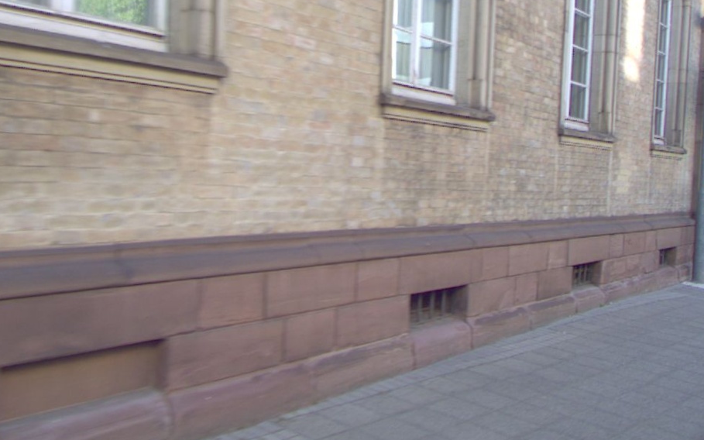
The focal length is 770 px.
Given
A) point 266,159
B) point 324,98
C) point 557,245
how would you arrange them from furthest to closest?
point 557,245
point 324,98
point 266,159

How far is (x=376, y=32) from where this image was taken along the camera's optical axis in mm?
4890

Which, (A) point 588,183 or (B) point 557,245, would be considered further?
(A) point 588,183

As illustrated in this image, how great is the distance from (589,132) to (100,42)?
5.81 metres

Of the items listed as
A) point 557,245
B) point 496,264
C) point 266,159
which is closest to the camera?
point 266,159

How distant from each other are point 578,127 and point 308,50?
4.02 meters

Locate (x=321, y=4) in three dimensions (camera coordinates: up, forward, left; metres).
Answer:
(1.22, 4.46, 0.18)

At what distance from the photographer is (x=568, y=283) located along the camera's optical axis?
7.58 metres

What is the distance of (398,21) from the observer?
551 cm

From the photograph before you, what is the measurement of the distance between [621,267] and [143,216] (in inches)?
261

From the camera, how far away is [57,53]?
120 inches

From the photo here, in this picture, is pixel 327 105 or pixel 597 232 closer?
pixel 327 105

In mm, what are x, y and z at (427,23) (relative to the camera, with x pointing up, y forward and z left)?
(1485, 6047, -587)

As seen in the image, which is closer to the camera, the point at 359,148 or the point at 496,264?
the point at 359,148

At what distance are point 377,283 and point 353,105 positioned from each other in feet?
3.59

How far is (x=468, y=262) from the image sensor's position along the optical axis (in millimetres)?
5879

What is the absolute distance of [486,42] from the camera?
612 cm

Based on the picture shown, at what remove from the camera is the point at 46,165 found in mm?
3064

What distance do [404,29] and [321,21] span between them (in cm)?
139

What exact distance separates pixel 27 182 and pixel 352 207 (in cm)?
223

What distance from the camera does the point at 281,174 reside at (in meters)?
4.25

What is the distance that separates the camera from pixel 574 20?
344 inches

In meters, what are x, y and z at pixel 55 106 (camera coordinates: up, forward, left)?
(0.45, 3.08, 1.23)
